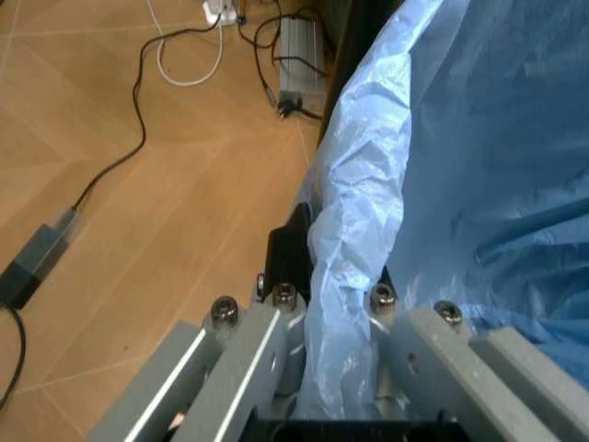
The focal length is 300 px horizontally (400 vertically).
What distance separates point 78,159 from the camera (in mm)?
739

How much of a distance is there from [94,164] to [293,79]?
1.803 ft

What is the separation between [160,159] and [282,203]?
1.062 feet

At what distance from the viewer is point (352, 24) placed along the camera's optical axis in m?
0.279

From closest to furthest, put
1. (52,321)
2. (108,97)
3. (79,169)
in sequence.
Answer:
(52,321) < (79,169) < (108,97)

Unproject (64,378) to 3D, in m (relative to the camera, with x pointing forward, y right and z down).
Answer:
(0.552, -0.428, 0.221)

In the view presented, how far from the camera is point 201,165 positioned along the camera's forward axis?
77.1cm

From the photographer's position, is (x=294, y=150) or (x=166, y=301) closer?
(x=166, y=301)

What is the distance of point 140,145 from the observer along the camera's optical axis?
2.536 feet

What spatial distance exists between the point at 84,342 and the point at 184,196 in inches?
12.00

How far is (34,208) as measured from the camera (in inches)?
26.64

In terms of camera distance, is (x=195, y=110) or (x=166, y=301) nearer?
(x=166, y=301)

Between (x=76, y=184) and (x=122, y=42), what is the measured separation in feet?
1.318

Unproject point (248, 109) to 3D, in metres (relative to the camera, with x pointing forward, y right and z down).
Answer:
(0.862, -0.131, -0.242)

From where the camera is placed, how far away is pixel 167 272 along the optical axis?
65.3cm

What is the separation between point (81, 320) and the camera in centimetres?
59.5

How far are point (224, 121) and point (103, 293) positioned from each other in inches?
17.25

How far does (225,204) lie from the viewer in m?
0.733

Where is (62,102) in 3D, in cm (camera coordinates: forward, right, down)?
(80.3, -63.0, -24.0)

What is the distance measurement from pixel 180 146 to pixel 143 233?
0.203 metres

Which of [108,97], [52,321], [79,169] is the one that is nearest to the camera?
[52,321]

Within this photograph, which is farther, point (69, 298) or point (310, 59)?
point (310, 59)

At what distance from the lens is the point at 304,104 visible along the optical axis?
34.33 inches
